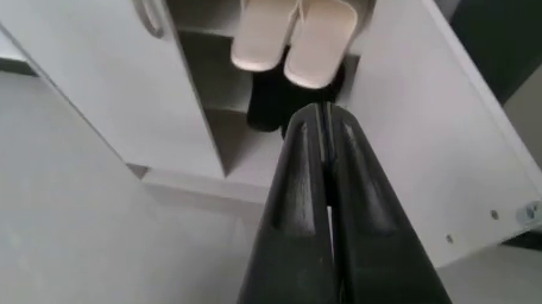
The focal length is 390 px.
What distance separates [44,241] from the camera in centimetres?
104.1

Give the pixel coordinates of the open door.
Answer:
(452, 163)

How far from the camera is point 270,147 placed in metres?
0.954

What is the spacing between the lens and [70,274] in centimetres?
100.4

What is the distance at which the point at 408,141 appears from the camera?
48.0 cm

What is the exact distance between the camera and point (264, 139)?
964 millimetres

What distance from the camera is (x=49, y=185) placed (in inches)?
43.62

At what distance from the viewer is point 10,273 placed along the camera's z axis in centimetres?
102.0

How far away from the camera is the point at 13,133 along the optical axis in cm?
118.4
